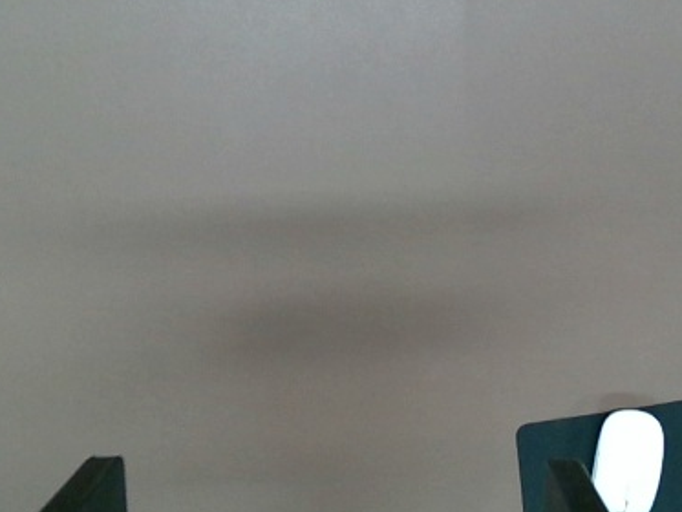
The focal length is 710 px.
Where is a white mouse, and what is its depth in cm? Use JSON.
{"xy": [628, 456], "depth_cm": 62.4}
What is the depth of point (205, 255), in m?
0.58
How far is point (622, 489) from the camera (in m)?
0.63
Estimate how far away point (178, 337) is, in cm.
59.3
